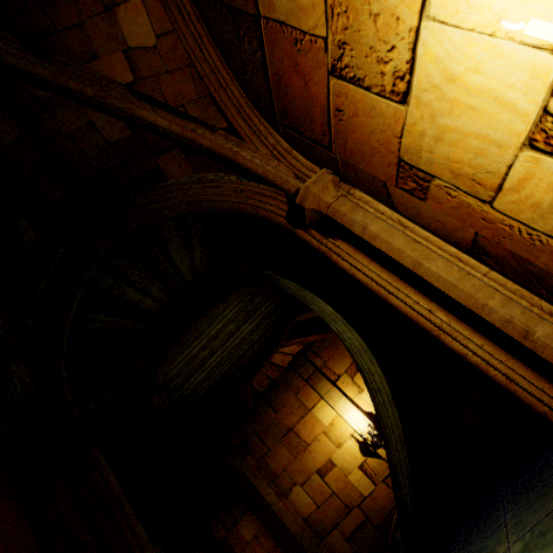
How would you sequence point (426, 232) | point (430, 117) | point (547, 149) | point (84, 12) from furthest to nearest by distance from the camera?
1. point (84, 12)
2. point (426, 232)
3. point (430, 117)
4. point (547, 149)

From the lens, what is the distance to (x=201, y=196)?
13.0 feet

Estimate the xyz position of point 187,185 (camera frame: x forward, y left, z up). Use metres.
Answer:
(3.96, 0.94, 0.93)

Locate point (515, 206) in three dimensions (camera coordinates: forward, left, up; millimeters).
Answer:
(2191, -1291, 366)

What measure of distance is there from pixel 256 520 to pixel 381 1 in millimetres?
11210

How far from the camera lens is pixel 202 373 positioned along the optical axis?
24.9 feet

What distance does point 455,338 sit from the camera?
9.12 ft

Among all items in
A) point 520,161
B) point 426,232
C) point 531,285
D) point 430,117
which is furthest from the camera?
point 426,232

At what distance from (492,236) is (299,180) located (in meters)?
1.72

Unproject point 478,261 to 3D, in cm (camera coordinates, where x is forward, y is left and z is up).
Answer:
(270, -137, 9)

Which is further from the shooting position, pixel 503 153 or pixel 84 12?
pixel 84 12

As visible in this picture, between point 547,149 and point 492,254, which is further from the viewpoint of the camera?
point 492,254

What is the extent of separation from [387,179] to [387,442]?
623cm

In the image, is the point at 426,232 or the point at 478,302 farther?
the point at 426,232

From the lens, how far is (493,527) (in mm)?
6295

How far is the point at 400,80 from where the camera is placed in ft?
7.35

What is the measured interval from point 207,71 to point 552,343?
3.41 metres

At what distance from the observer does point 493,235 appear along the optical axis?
242 centimetres

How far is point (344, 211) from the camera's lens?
3.09m

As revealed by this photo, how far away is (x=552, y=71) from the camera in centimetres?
169

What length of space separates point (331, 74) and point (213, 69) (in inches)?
55.4

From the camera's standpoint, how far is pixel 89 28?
3215mm

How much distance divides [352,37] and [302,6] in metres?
0.41
